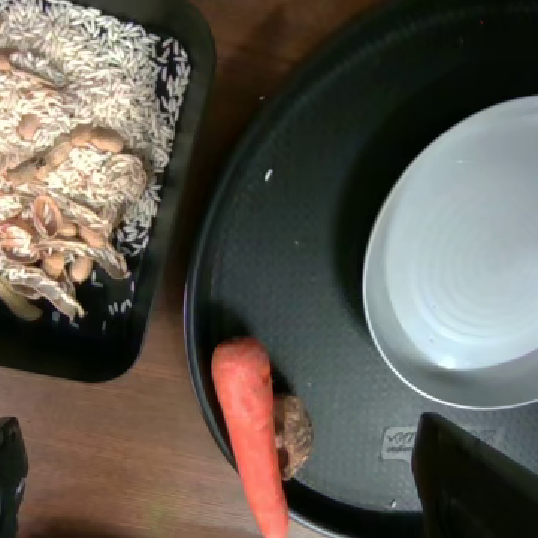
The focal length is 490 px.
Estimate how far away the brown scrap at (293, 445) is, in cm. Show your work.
Actual size ≈ 5.0 cm
Endpoints: (293, 395), (293, 475)
Size in pixels = 475 - 395 = 80 px
Depth = focal length × actual size / size in pixels = 490 × 5.0 / 80 = 30.6 cm
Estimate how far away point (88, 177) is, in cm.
24.5
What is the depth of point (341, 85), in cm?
25.5
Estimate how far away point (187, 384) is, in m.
0.30
